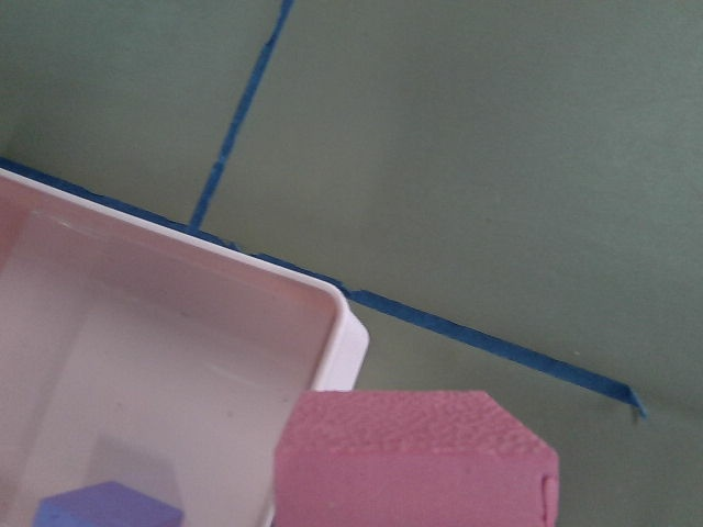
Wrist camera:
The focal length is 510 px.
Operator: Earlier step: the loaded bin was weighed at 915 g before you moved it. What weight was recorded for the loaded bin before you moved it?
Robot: The loaded bin weighed 915 g.
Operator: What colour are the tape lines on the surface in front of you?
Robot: Blue
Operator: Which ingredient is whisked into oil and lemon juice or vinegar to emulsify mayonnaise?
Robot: Egg yolk
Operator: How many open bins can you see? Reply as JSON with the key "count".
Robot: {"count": 1}
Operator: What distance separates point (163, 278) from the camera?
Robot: Around 14.7 inches.
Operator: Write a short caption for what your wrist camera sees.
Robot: Pink bin on a taped surface
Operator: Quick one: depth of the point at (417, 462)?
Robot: It's roughly 3.0 inches from the lens.
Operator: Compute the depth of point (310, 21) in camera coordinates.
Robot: That's 15.6 inches.
